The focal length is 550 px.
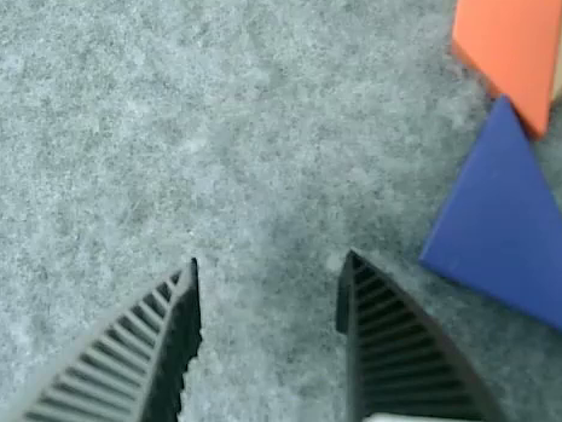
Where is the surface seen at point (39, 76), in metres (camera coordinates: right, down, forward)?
(-0.082, -0.045, 0.180)

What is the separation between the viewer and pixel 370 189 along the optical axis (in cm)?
15.2

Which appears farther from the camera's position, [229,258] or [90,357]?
[229,258]

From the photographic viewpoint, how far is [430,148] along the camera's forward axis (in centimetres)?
15.1

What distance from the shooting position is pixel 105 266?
161 millimetres

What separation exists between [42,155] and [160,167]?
43 millimetres

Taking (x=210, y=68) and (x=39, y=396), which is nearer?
(x=39, y=396)

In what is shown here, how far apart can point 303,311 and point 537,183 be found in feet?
0.215

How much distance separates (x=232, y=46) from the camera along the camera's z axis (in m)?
0.162

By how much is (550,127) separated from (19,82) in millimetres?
164

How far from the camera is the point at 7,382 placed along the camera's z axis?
0.548 ft

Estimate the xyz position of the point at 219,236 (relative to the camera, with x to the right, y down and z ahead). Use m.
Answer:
(-0.018, 0.007, 0.156)

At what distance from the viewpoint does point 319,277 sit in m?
0.152

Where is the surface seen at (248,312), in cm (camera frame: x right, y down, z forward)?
(-0.9, 2.8, 15.4)

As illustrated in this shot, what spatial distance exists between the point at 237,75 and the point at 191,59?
1.5 centimetres

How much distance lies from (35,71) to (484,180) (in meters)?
0.145

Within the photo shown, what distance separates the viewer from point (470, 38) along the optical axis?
14.7cm

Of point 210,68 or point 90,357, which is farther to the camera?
point 210,68

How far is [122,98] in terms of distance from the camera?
16.6 cm

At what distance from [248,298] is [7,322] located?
0.257 ft

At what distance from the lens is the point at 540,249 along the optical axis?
0.422 feet
